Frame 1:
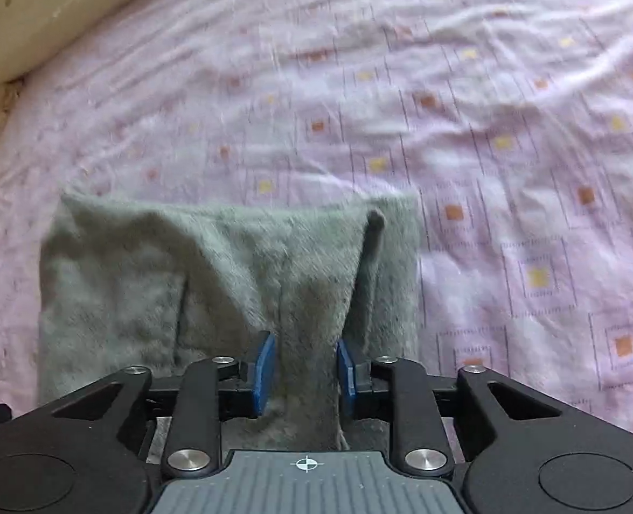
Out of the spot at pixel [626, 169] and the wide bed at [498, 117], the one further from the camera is the wide bed at [498, 117].
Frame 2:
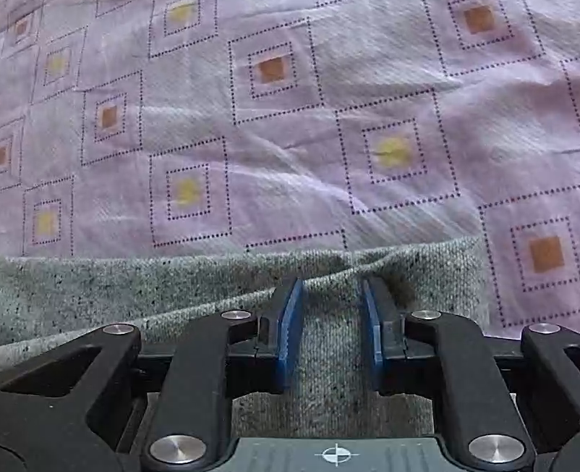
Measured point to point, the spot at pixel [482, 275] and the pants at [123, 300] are 12.9cm apart.
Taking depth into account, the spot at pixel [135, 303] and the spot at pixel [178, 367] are 12.0cm apart.
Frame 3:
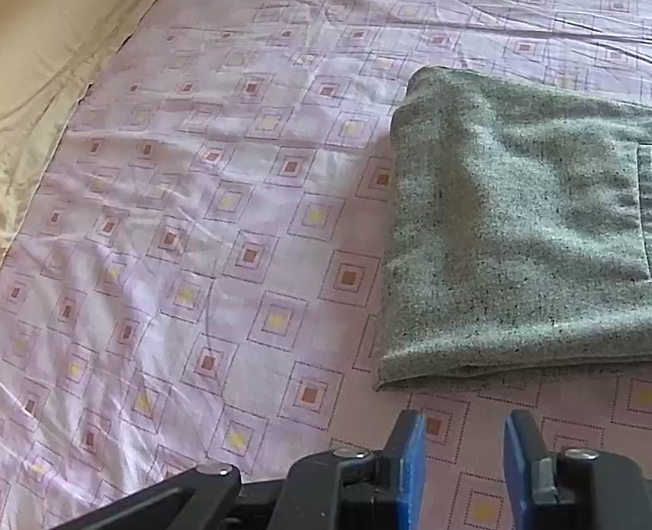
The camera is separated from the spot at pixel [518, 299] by 33.9cm.
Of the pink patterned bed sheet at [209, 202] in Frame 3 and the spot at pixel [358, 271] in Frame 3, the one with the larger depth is the pink patterned bed sheet at [209, 202] in Frame 3.
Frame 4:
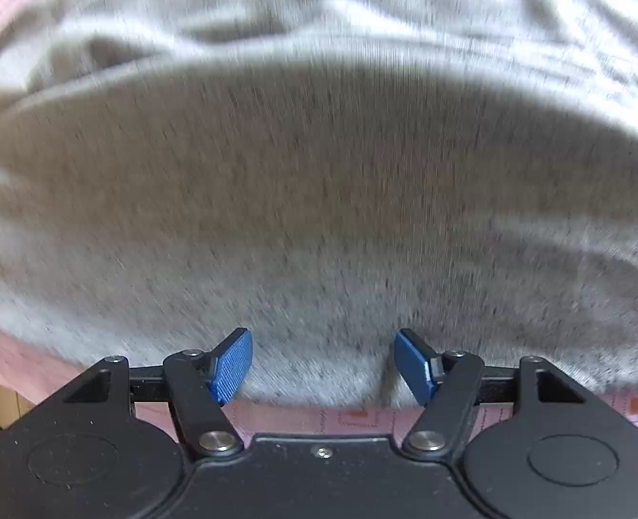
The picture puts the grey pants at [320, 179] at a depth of 16.0cm.
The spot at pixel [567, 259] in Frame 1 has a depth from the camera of 18.4cm.
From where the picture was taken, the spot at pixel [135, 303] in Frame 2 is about 19.5cm away.
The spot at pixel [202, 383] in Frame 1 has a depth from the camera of 8.4cm.
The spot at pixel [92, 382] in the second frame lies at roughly 7.5cm from the camera.
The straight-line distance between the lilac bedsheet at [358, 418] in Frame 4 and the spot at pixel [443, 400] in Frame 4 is 10.3cm.
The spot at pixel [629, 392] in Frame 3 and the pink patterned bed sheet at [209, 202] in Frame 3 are 35.9cm apart.
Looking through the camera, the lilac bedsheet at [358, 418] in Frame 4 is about 16.7cm away.
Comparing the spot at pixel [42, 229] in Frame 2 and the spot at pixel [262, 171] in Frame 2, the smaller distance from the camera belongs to the spot at pixel [262, 171] in Frame 2.
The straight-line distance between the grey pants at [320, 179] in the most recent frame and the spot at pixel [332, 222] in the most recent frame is 2.0cm.
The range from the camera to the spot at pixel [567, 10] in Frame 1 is 23.8cm.
